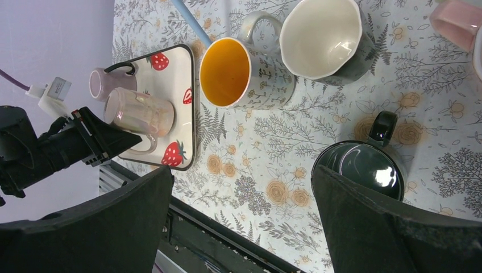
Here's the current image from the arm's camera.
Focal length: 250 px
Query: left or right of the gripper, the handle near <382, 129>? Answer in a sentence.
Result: Aligning the TCP with the handle near <382, 129> requires a shift to the right.
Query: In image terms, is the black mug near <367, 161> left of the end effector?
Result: No.
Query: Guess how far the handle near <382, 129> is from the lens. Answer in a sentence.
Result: The handle near <382, 129> appears at a camera distance of 24.0 cm.
